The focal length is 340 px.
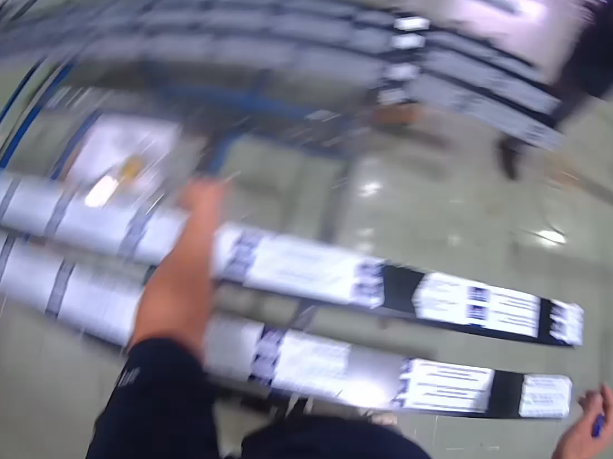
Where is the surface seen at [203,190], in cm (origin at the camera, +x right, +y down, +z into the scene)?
(-18.6, -7.3, 60.2)

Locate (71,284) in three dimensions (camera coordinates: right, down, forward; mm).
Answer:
(-521, 107, 619)

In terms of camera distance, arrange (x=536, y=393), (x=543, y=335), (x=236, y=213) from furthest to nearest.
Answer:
(x=236, y=213)
(x=543, y=335)
(x=536, y=393)

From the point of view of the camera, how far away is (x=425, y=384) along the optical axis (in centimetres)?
58.3

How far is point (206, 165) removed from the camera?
0.872m

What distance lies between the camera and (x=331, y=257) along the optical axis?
27.04 inches

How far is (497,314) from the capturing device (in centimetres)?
64.0

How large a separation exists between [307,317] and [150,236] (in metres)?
0.378

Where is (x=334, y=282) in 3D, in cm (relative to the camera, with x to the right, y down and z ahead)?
(5.4, 10.3, 66.0)

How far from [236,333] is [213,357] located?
63 mm

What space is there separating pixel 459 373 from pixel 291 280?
1.263 feet

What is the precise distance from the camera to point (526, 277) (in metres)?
1.609

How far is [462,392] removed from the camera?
56.7 cm

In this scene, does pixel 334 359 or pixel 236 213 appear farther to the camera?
pixel 236 213

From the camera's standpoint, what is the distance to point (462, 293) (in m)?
0.663

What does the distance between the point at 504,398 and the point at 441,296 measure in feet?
0.900

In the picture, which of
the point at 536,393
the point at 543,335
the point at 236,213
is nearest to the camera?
the point at 536,393

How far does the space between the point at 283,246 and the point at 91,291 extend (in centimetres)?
43.1

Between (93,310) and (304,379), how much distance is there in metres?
0.462

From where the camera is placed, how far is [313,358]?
59.8cm

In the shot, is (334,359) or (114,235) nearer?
(334,359)

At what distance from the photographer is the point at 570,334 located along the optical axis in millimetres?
610

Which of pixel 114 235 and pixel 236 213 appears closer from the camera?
pixel 114 235
